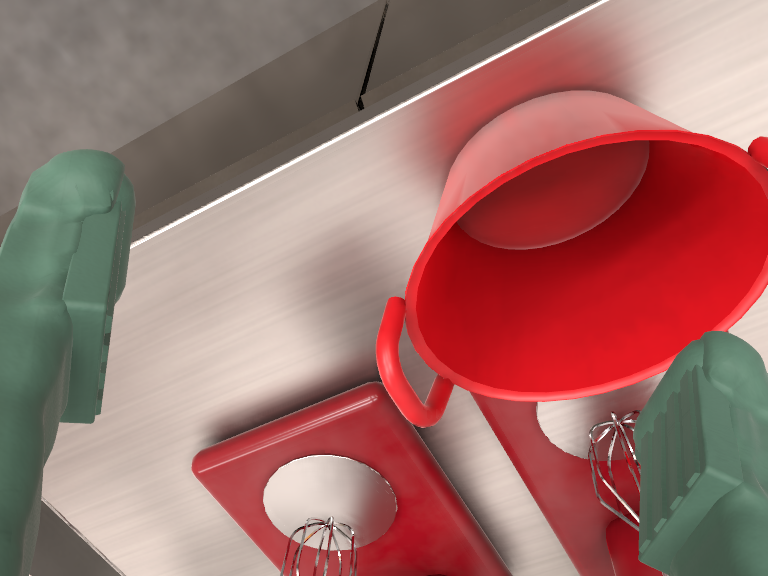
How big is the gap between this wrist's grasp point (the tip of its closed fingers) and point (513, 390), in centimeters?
30.1

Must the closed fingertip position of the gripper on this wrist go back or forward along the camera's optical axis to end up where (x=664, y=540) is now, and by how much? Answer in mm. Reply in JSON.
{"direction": "back", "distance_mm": 26}

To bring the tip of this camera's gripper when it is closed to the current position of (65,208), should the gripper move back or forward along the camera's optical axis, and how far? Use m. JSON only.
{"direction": "back", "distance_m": 0.026}

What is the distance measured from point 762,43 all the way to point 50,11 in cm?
128.9

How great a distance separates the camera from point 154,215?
2.323 feet

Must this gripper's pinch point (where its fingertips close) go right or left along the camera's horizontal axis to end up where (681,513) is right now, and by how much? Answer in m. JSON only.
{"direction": "right", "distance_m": 0.040}

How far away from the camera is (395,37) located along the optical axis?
0.823 metres

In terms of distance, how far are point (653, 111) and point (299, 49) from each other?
81.7 cm

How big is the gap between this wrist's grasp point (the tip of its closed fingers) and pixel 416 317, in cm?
26.5

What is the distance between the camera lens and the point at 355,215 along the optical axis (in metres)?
0.536

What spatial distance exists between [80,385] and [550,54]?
433mm

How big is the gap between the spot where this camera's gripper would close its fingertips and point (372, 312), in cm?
44.3

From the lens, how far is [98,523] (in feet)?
2.373

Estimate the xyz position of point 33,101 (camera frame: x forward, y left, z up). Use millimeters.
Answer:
(1434, 700, 372)

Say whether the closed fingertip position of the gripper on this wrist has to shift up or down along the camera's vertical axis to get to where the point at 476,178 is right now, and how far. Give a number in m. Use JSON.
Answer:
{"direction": "up", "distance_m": 0.063}

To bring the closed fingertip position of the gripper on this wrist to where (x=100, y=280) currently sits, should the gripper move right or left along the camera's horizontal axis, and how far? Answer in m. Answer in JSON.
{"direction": "left", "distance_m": 0.042}

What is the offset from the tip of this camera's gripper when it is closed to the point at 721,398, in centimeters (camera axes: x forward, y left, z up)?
(-1.6, -5.2, -1.5)

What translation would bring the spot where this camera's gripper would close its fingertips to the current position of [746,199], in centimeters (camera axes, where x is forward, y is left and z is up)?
(24.3, -18.7, 5.0)

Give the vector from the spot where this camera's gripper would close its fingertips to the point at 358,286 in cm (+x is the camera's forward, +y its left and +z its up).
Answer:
(43.1, 2.4, 0.5)

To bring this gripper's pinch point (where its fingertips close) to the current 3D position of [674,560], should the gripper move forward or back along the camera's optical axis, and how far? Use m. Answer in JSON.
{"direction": "back", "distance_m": 0.026}
